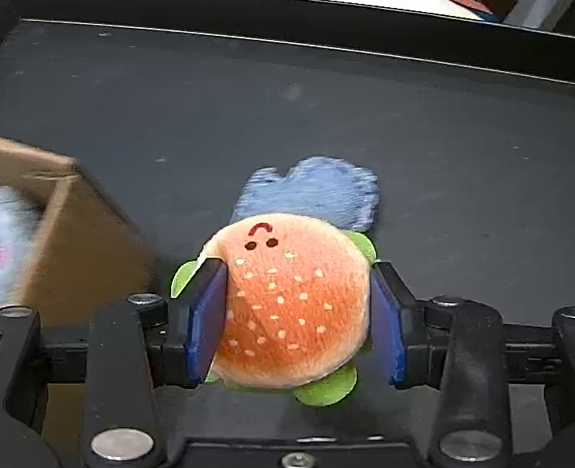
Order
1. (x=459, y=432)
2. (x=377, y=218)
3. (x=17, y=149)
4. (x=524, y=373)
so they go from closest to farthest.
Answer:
1. (x=459, y=432)
2. (x=524, y=373)
3. (x=17, y=149)
4. (x=377, y=218)

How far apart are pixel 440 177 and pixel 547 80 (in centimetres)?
8.1

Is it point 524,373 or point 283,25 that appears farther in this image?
point 283,25

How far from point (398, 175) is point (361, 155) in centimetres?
2.1

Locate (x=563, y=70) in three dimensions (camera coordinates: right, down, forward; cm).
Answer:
(14.1, -7.9, 27.0)

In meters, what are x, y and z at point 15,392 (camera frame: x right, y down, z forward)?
(-0.037, 0.023, 0.074)

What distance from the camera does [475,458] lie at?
0.059m

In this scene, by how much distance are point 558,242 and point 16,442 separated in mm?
244

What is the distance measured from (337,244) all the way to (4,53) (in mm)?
322

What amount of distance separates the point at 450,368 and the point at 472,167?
208 mm

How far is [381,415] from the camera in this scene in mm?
237

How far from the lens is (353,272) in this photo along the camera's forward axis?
5.33 inches

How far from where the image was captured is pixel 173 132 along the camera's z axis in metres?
0.307

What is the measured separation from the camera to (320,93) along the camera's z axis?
0.985 feet

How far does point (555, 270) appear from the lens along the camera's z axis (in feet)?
0.803

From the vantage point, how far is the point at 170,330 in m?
0.099

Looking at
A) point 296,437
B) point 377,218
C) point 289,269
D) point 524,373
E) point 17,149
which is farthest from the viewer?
point 377,218

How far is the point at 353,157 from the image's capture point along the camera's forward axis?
28.3 centimetres

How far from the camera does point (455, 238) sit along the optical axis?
10.22 inches

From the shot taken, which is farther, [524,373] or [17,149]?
[17,149]

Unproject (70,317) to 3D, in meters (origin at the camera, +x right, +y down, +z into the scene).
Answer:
(-0.077, 0.032, 0.202)

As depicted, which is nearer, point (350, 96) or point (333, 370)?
point (333, 370)

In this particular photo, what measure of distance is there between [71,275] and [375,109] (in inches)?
6.69
